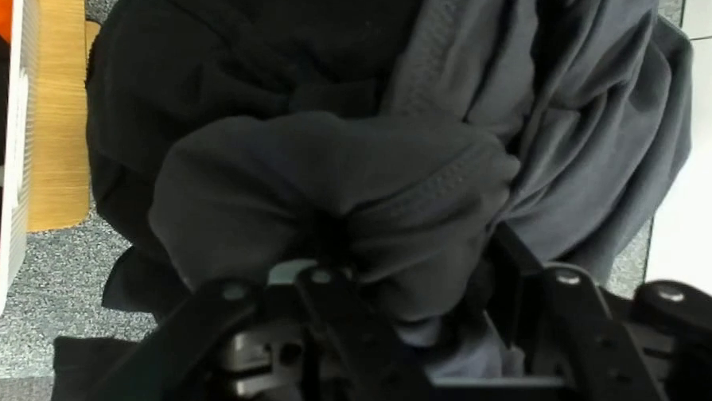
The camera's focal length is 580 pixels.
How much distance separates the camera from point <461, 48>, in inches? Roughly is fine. 6 in
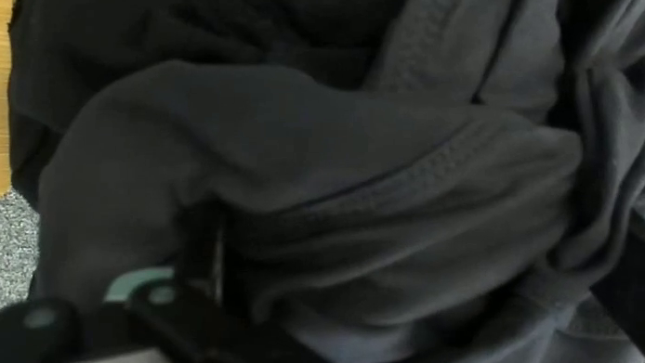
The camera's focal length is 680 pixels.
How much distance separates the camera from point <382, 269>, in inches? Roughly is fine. 6 in
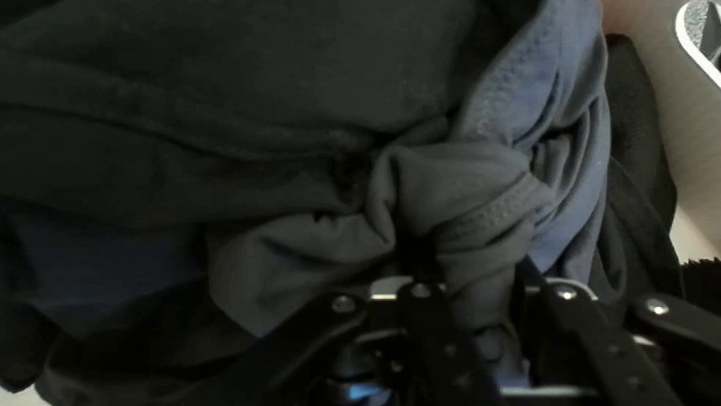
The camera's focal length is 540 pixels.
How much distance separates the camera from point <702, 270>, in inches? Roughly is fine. 11 in
